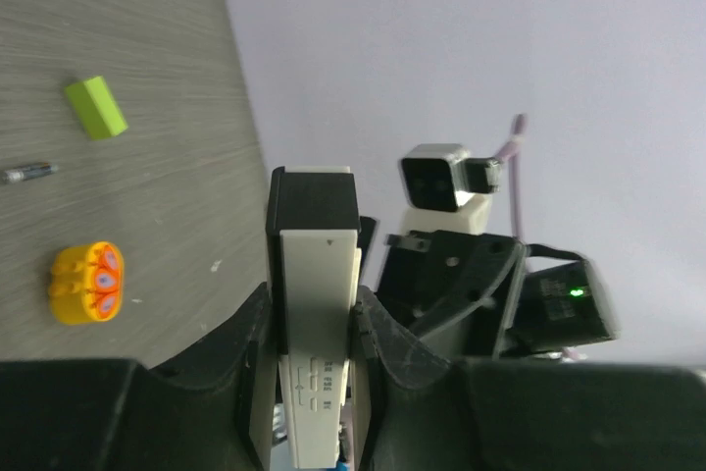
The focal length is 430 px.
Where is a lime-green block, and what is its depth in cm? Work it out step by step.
Location: (91, 100)
Endpoints: (79, 117), (114, 99)
Span in the image = √((114 - 79)² + (117 - 99)²) = 39 px
Actual span ≈ 3.4 cm
Distance = focal length × actual span / span in the image = 430 × 3.4 / 39 = 37.5 cm
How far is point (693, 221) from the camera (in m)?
0.735
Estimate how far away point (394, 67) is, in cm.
74.8
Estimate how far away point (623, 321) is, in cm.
80.5
